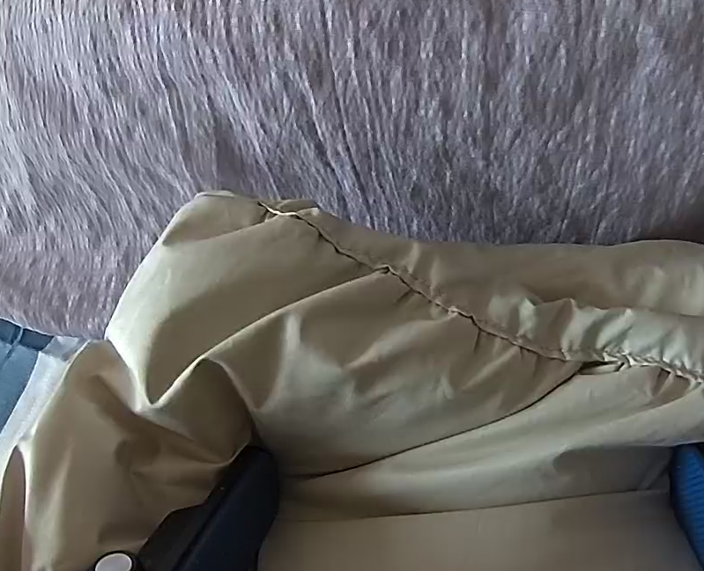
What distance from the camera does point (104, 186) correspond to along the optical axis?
23.8 cm

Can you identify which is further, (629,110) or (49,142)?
(49,142)

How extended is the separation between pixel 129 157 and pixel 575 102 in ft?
0.601

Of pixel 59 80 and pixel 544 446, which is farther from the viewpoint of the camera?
pixel 59 80

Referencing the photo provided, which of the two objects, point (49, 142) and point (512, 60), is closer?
point (512, 60)

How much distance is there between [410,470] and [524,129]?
0.121m

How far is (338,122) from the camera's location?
0.632ft

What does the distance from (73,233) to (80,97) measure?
0.076 m

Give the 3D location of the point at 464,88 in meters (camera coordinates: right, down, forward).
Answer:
(0.036, -0.067, 0.172)

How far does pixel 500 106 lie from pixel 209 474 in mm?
143

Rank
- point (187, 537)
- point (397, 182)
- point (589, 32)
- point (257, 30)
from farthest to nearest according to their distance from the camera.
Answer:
point (397, 182) > point (257, 30) > point (589, 32) > point (187, 537)

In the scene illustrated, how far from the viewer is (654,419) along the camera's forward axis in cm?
9.6

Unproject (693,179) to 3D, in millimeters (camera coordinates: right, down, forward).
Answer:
(119, -40, 163)

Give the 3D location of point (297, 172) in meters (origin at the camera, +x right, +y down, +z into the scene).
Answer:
(-0.022, -0.044, 0.211)

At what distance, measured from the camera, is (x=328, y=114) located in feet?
0.630

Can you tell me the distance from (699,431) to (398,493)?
68 mm

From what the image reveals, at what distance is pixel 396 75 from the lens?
0.176 m

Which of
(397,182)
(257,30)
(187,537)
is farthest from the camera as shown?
(397,182)

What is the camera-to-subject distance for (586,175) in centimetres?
17.7

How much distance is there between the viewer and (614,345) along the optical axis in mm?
99

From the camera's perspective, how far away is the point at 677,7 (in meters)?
0.131

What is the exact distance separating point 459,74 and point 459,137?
0.077 ft

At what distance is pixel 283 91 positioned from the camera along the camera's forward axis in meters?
0.190
